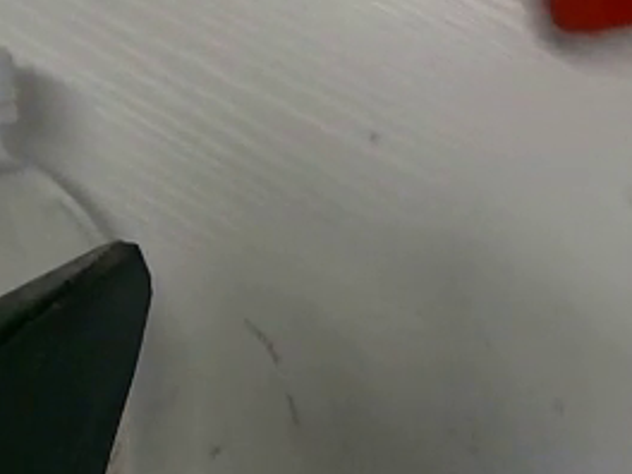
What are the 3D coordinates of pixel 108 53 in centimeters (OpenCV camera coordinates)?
(-5.6, -5.1, 26.3)

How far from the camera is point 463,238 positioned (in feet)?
0.878

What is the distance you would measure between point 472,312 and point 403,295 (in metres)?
0.021

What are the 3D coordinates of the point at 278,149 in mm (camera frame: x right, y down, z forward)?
(-10, -25, 266)

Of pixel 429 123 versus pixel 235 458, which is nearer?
pixel 429 123

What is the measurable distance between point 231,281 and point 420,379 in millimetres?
62

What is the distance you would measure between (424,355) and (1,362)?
0.182 m

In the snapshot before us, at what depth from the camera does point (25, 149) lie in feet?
0.889

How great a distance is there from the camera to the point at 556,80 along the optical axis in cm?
25.6

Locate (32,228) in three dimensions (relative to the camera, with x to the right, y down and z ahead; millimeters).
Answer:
(-65, -2, 229)

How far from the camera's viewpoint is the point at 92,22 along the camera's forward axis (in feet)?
0.859

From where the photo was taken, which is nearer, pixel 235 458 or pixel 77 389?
pixel 77 389

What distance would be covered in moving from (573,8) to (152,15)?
114 mm

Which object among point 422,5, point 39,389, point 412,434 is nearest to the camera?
point 39,389

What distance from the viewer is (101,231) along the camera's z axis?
0.889ft

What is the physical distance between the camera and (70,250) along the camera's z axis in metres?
0.244

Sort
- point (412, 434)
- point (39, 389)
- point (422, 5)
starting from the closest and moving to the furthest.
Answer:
point (39, 389) < point (422, 5) < point (412, 434)

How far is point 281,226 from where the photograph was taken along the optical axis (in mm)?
270

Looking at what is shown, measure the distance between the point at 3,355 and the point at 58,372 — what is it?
1.6cm

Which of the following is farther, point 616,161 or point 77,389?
point 616,161

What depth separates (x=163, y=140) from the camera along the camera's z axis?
26.7 cm

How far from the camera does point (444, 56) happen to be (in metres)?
0.257

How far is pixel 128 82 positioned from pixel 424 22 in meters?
0.084
